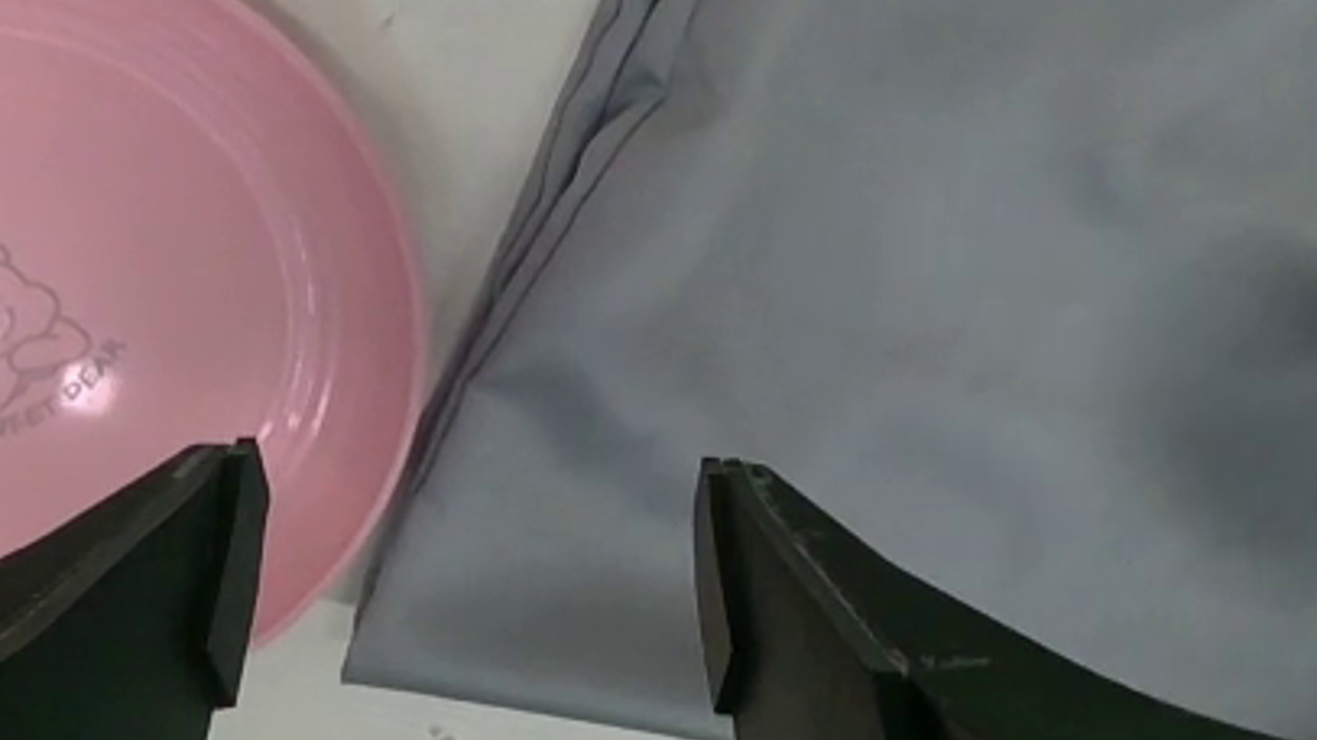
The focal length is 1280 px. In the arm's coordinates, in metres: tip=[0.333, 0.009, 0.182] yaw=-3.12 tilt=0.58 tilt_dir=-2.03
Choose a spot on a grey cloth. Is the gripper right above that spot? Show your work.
Grey cloth: at (1052, 157)
Where the gripper would land: (294, 160)
Error right in the picture ≈ 0.210 m
Error up in the picture ≈ -0.012 m
Picture right, in the arm's axes = (cos(yaw), sin(yaw)) = (cos(-3.12), sin(-3.12)) = (-1.000, -0.022)
Picture up, in the arm's axes = (-sin(yaw), cos(yaw)) = (0.022, -1.000)
Move = error right × picture right + error up × picture up = 0.210 × (-1.000, -0.022) + (-0.012) × (0.022, -1.000) = (-0.210, 0.007) m
Goal = tip + move = (0.333, 0.009) + (-0.210, 0.007) = (0.123, 0.016) m
Distance to move = √((-0.210)² + 0.007²) = 0.210 m
Lined up (within 0.02 m)? 0.210 ≥ 0.02, so no
